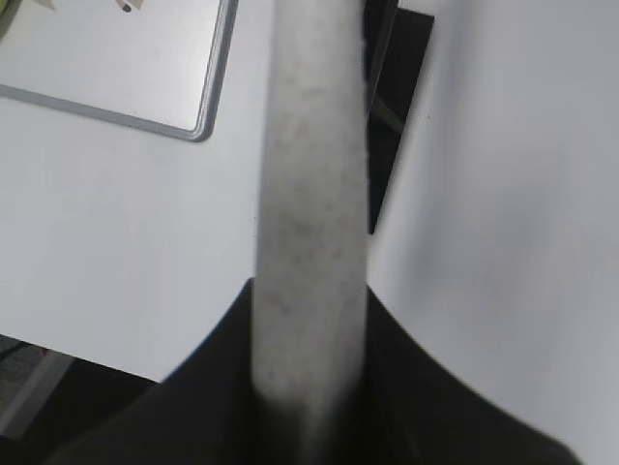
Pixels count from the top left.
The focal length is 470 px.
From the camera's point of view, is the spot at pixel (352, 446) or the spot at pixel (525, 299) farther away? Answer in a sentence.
For the spot at pixel (525, 299) versus the spot at pixel (352, 446), the deeper object is the spot at pixel (525, 299).

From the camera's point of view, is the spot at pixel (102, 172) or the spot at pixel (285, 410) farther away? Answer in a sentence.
For the spot at pixel (285, 410) versus the spot at pixel (102, 172), the deeper object is the spot at pixel (102, 172).

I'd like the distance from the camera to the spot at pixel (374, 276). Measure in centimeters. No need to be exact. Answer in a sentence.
The range from the camera to the spot at pixel (374, 276) is 36 centimetres.

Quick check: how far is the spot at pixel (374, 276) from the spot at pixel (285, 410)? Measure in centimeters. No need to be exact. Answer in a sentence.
The real-world distance between the spot at pixel (374, 276) and the spot at pixel (285, 410) is approximately 29 centimetres.

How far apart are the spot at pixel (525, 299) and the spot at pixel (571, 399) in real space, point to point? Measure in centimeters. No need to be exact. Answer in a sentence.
The segment joining the spot at pixel (525, 299) and the spot at pixel (571, 399) has a length of 9 centimetres.

